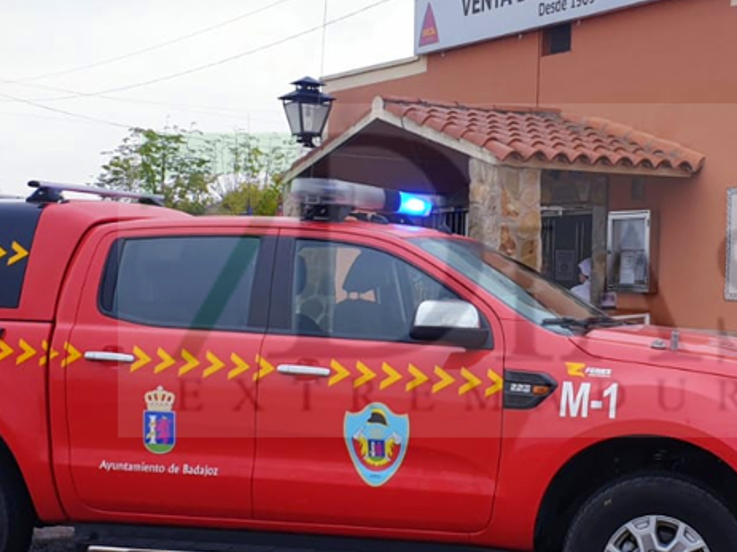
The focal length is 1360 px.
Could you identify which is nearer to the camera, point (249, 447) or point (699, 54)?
point (249, 447)

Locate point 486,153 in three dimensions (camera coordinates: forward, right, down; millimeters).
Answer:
(11635, 1011, -1049)

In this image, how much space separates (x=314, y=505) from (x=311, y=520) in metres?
0.09

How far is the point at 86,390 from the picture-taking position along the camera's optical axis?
21.3ft

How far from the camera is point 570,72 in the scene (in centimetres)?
1417

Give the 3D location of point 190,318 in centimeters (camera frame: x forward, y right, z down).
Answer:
(652, -84, 20)

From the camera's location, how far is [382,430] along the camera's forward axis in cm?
603

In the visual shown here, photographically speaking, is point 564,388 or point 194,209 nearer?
point 564,388

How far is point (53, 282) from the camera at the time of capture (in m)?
6.76

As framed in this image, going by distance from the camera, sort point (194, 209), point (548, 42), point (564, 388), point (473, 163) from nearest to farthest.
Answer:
point (564, 388) < point (473, 163) < point (548, 42) < point (194, 209)

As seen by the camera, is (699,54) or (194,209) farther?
(194,209)

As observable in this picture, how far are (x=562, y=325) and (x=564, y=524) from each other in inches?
35.0

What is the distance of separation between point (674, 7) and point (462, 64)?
151 inches

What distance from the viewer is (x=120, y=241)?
6.79m

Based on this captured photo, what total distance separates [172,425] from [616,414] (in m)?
2.06

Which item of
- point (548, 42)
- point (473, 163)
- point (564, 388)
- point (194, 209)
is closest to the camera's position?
point (564, 388)

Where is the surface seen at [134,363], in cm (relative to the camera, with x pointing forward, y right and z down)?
(645, -109, 41)

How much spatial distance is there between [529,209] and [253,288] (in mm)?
5809

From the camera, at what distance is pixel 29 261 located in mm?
6846

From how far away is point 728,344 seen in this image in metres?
6.24

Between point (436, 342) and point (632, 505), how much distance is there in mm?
1104

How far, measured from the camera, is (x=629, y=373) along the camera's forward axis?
226 inches

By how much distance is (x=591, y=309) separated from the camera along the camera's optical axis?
689cm
